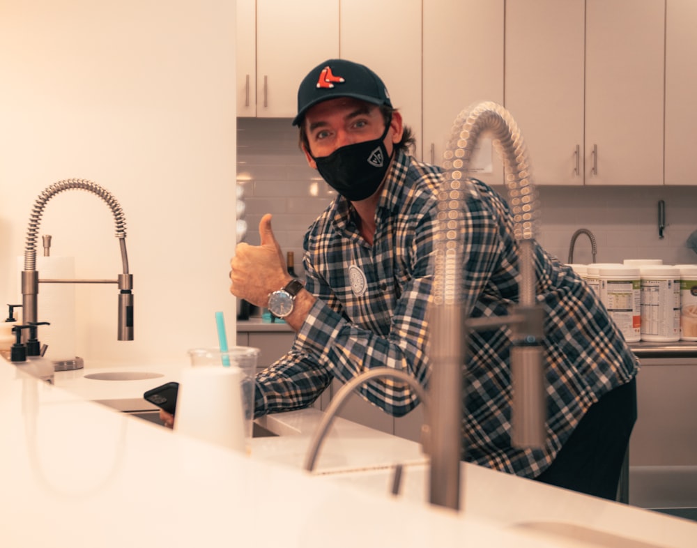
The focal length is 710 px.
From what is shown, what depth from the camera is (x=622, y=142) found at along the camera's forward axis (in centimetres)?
358

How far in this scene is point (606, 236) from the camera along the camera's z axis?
3.88 meters

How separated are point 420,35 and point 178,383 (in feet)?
8.69

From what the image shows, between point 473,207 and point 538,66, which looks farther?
point 538,66

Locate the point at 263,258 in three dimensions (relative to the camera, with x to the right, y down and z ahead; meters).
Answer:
(-0.17, -0.03, 1.40)

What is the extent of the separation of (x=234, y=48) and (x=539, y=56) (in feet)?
6.37

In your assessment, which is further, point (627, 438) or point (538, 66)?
point (538, 66)

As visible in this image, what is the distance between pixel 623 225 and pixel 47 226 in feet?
9.76

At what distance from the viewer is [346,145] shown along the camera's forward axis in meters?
1.51

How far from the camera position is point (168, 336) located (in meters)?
2.16

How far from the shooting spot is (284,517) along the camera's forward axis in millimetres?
396

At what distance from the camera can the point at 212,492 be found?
443mm

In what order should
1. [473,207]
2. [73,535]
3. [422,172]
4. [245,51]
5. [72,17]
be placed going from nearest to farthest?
[73,535]
[473,207]
[422,172]
[72,17]
[245,51]

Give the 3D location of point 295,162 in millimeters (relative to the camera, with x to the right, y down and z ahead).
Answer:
(-279, -589, 3785)

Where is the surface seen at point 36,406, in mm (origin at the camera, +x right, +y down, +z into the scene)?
(-328, 140, 751)

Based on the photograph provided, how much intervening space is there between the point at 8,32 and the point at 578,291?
1.76m

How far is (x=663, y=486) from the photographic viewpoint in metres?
3.15

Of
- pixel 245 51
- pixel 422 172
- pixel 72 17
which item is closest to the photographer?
pixel 422 172

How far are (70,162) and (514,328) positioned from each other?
1.80 metres

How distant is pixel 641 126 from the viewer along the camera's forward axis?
3584 millimetres

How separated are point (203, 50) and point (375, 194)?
3.04 ft

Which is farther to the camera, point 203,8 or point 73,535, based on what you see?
point 203,8

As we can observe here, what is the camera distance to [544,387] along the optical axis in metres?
0.63
